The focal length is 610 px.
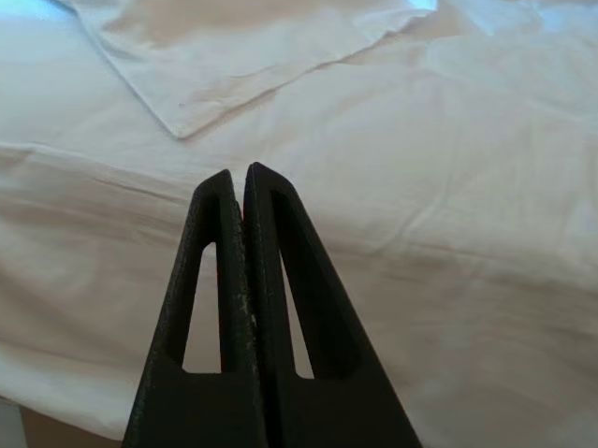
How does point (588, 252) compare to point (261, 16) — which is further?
point (261, 16)

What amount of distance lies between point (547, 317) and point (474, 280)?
0.06m

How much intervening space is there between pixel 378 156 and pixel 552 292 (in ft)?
0.50

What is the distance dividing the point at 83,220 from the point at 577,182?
0.37 meters

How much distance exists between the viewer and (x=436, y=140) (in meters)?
0.49

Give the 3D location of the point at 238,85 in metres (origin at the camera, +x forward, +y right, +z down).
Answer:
(0.478, -0.050, -0.109)

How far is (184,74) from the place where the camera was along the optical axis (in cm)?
46.6

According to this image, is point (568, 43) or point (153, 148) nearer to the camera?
point (153, 148)

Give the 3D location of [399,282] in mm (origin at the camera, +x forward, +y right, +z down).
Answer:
(464, 69, 43)

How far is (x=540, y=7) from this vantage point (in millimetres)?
753

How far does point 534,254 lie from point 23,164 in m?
0.37

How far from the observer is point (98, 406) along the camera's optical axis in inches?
20.67

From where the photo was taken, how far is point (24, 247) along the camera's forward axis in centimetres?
45.7

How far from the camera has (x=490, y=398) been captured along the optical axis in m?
0.52

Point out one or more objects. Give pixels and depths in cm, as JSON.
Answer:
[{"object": "bed", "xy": [54, 437], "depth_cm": 74.5}]

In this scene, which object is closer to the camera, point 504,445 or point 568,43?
point 504,445

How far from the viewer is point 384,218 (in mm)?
447

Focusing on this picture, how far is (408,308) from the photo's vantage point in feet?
1.56
